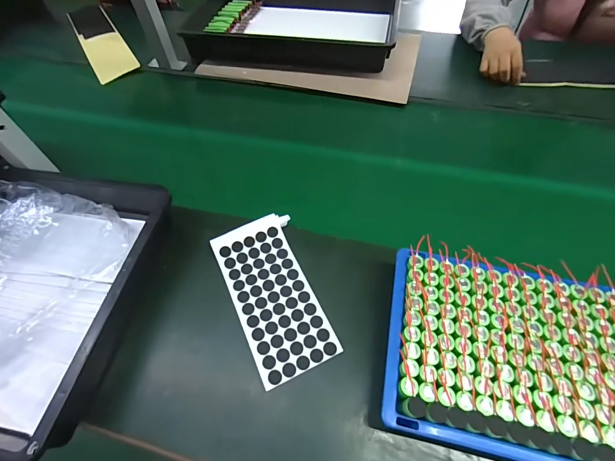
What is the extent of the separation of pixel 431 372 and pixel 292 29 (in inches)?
38.57

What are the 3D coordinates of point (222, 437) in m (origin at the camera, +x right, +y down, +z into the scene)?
(-0.102, 0.248, 0.392)

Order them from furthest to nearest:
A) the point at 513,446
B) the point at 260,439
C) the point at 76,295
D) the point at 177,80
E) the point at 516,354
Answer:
the point at 177,80, the point at 76,295, the point at 260,439, the point at 516,354, the point at 513,446

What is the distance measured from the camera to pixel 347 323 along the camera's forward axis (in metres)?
0.454

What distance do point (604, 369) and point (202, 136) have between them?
40.92 inches

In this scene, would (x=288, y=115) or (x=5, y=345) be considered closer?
(x=5, y=345)

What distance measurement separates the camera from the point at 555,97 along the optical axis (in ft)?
2.337

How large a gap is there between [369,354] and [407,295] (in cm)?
10.0

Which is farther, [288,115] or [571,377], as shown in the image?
[288,115]

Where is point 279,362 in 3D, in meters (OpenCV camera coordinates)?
(-0.038, 0.173, 0.430)

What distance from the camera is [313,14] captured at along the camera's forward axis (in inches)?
38.27

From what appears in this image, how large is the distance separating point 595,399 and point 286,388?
1.063 feet

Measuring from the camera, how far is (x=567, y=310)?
1.233ft

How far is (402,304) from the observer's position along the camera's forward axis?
396 mm

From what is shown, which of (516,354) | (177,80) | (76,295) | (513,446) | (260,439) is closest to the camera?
(513,446)

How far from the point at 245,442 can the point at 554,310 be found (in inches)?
15.35

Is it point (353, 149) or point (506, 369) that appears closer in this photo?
point (506, 369)

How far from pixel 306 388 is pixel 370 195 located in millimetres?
632

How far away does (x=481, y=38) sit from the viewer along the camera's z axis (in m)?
0.786

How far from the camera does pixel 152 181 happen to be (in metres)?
1.090

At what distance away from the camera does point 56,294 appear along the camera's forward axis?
1.465 ft

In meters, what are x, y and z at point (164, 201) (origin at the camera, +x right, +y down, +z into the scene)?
(-0.220, -0.046, 0.490)

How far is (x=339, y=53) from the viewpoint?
79.5 cm
